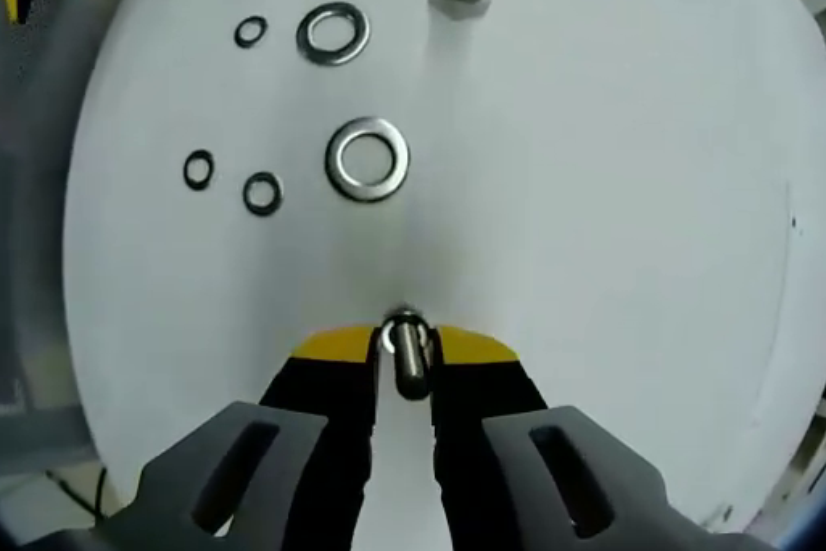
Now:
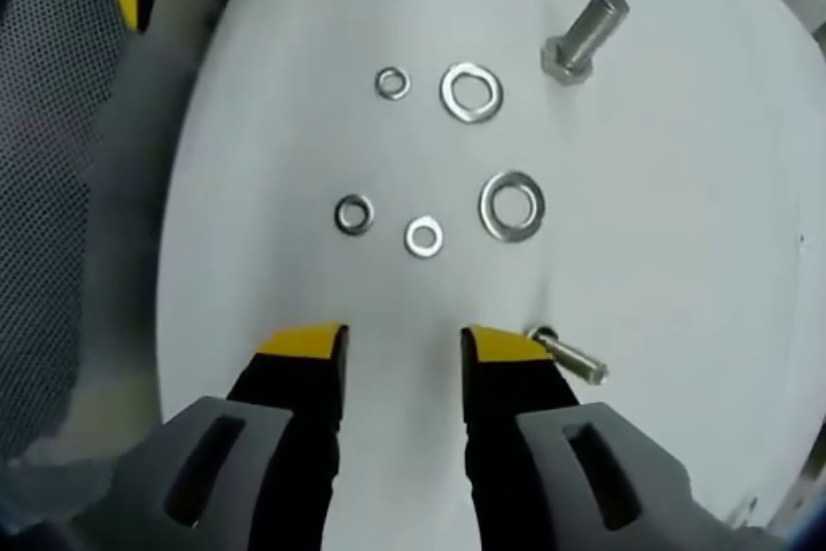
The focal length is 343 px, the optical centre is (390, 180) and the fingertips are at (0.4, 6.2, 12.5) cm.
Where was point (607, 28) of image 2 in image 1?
out of view
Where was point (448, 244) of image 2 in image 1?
[288, 200]
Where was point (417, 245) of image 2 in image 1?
[255, 201]
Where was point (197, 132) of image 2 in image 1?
[92, 102]
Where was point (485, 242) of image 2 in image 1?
[333, 199]
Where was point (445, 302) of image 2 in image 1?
[286, 266]
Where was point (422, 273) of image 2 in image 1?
[260, 231]
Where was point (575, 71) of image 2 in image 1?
[468, 1]
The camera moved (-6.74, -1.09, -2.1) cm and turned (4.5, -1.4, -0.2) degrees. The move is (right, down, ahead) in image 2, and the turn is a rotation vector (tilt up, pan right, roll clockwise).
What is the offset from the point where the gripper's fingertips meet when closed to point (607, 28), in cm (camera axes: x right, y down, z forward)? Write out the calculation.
In image 1: out of view, so can't triangulate
Depth by eye ≈ 13.2 cm
Right of the camera ≈ 10.7 cm
Down from the camera ≈ -7.5 cm
Offset = (right, down, depth) - fingertips = (10.7, -7.5, 13.2) - (0.4, 6.2, 12.5) = (10.3, -13.7, 0.7) cm
If I closed now, would that point be between the fingertips? no
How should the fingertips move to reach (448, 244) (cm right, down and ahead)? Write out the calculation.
In image 1: (288, 200)
Lens distortion: small
With the camera's turn undone = (288, 200) rotated by (-4.5, 1.4, 0.2) degrees = (296, 227)
Parallax in x = 296 - 448 = -152 px
Pixels from centre = 296 - 390 = -94 px
Depth = (focal length × move right - pixels from centre × move ahead) / parallax = (343 × (-6.74) - (-94) × (-2.1)) / (-152) = (-2311.82 - 197.4) / (-152) = -2509.22 / (-152) = 16.5 cm
Right of the camera = (x - centre x) × depth / focal length = (448 - 390) × 16.5 / 343 = 2.8 cm
Down from the camera = (y - centre y) × depth / focal length = (244 - 180) × 16.5 / 343 = 3.1 cm
Offset = (right, down, depth) - fingertips = (2.8, 3.1, 16.5) - (0.4, 6.2, 12.5) = (2.4, -3.1, 4.0) cm
If I closed now, would that point be between the fingertips? no
